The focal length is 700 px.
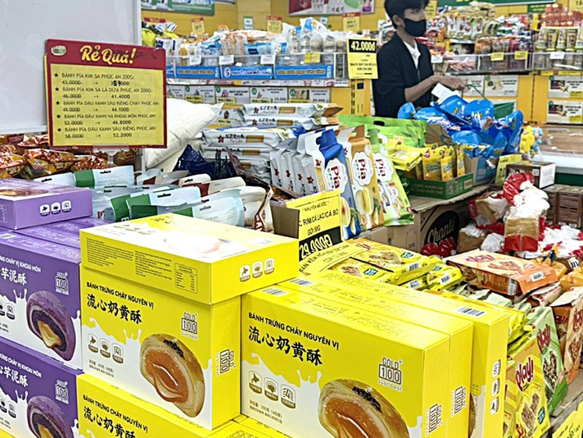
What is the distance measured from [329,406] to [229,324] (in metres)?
0.23

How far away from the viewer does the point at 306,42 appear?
524 cm

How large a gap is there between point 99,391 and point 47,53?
1117 millimetres

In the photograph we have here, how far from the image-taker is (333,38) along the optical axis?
16.9ft

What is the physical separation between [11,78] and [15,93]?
0.15 feet

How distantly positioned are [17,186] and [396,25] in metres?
3.41

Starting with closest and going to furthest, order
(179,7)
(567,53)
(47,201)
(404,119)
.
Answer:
(47,201), (404,119), (567,53), (179,7)

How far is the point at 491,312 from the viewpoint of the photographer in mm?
1220

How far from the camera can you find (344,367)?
1.13 meters

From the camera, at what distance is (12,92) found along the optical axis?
2.05 m

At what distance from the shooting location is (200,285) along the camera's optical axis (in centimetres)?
119

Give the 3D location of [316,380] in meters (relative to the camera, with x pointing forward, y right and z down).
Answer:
(1.17, 0.04, 0.27)

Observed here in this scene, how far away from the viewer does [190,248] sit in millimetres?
1269

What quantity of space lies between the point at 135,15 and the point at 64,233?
101 cm

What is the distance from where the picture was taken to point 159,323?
129 centimetres

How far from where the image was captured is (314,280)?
4.58 ft

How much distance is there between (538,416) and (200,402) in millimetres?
894

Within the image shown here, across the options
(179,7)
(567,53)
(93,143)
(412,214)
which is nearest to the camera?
(93,143)

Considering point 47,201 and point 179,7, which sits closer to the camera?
point 47,201

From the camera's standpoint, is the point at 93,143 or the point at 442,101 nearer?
the point at 93,143

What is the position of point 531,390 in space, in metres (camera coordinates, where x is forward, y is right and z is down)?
(1.66, 0.57, 0.40)

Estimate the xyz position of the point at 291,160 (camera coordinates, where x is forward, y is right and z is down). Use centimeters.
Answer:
(232, 0, -20)

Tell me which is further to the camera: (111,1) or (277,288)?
(111,1)
